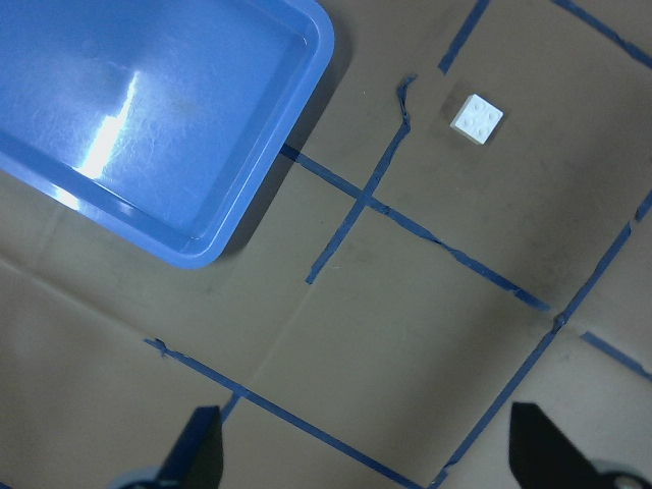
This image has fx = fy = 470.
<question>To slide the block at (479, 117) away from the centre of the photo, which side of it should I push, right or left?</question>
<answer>left</answer>
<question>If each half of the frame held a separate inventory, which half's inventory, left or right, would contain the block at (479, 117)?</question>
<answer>right</answer>
